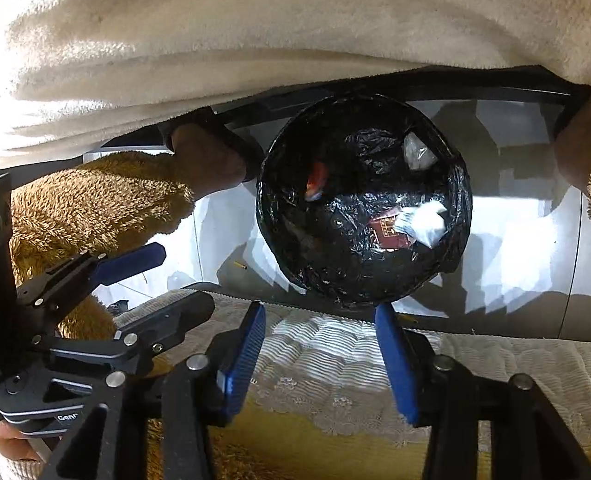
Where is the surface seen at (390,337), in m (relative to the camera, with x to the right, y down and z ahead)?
(0.034, 0.036, 0.095)

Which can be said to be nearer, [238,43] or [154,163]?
[238,43]

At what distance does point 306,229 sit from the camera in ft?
1.33

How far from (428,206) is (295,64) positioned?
30.4cm

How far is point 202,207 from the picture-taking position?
63.0cm

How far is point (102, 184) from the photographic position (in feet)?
0.90

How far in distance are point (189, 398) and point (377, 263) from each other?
38.2 centimetres

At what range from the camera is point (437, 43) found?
8.5 centimetres

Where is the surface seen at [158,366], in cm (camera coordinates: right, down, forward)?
(-14.0, 12.6, 24.2)

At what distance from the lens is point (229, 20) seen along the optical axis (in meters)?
0.07

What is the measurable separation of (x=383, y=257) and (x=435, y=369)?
0.36 m

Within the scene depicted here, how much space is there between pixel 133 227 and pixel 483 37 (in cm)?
36.2

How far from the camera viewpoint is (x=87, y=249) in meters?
0.26

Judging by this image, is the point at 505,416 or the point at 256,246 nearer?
the point at 505,416

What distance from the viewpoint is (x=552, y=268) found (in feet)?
0.96

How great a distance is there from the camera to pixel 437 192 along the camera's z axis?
352 mm

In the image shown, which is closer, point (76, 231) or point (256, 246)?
point (76, 231)

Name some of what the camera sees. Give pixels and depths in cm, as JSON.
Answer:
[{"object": "quilted cushion", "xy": [322, 350], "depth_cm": 31.1}]
